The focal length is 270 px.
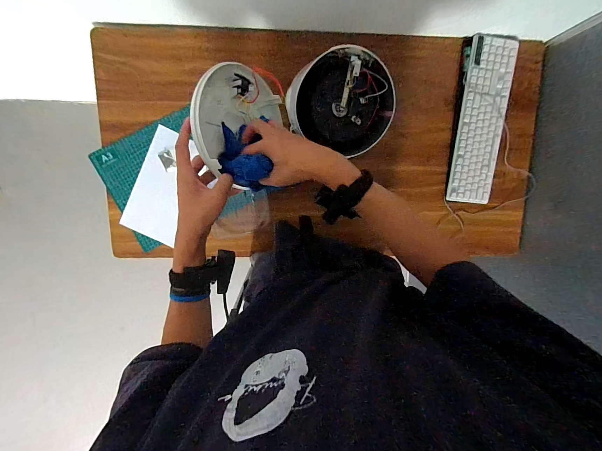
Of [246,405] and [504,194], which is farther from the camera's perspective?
[504,194]

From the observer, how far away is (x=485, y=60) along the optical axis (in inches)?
28.52

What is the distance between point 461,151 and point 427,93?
0.19m

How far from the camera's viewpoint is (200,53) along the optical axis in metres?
0.74

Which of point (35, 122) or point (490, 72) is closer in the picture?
point (490, 72)

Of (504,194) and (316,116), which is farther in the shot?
(504,194)

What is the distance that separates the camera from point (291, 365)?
10.17 inches

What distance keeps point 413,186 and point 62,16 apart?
1922mm

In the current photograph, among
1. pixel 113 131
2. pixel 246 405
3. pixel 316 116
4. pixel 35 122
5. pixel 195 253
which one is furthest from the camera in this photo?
pixel 35 122

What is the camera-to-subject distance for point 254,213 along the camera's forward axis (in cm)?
75.2

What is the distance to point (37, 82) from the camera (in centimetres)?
143.5

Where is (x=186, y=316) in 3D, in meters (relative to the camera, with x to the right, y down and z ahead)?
(-0.182, 0.144, 0.424)

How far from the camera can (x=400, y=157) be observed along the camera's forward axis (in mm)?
818

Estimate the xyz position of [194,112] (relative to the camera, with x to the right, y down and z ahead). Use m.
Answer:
(-0.153, -0.162, 0.385)

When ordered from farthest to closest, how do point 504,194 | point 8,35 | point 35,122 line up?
point 35,122 → point 8,35 → point 504,194

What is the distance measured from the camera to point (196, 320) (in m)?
0.44

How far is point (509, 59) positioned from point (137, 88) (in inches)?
39.99

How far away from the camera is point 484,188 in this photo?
2.501 feet

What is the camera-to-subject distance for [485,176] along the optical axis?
0.76 metres

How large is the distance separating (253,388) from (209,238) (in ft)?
1.80

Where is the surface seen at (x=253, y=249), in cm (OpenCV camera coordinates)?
(-13.7, 6.8, 77.0)

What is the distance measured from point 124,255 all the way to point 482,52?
1137 mm

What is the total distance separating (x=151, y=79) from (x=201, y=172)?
0.48m
